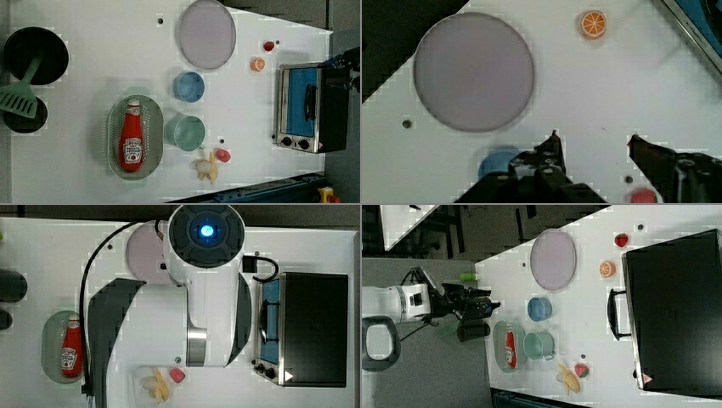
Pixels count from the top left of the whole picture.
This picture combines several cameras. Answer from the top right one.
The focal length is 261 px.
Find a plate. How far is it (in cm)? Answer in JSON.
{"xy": [474, 71], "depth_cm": 52.8}
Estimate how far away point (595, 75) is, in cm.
54.4
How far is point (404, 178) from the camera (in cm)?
52.7
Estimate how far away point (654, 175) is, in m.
0.150
